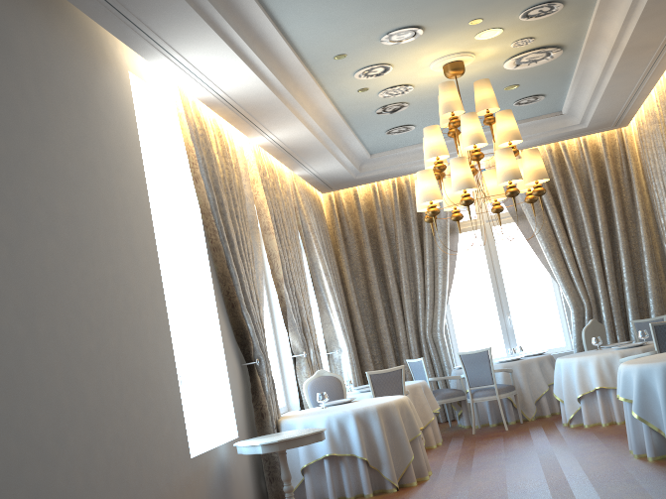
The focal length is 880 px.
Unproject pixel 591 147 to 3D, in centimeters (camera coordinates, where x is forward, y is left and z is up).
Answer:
(1435, -408, 163)

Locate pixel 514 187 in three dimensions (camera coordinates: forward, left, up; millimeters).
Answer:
(9063, -1825, 622)

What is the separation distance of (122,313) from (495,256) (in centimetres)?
952

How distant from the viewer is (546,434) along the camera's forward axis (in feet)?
35.5

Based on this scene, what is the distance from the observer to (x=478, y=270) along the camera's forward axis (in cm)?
2122

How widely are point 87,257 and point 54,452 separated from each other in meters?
1.47

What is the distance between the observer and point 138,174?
23.5ft

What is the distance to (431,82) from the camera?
10.5 metres

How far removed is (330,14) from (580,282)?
778cm

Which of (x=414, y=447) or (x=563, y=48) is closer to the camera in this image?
(x=414, y=447)

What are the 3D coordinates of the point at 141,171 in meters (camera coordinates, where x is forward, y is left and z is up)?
(7.24, 1.60, 0.65)

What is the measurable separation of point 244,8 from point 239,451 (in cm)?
380

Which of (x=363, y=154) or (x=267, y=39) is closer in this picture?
(x=267, y=39)

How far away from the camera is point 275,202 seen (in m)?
11.4

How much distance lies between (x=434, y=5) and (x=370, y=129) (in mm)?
4204

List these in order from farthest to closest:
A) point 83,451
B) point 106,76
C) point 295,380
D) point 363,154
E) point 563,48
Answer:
1. point 363,154
2. point 295,380
3. point 563,48
4. point 106,76
5. point 83,451

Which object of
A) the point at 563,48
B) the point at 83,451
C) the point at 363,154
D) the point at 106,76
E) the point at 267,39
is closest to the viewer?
the point at 83,451

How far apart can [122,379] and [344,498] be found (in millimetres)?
3292

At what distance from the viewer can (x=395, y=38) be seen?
28.5 feet

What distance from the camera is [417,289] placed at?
14.5 meters

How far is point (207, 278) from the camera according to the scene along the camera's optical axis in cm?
856

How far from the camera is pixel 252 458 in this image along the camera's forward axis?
8689 mm

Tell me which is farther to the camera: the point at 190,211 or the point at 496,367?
the point at 496,367
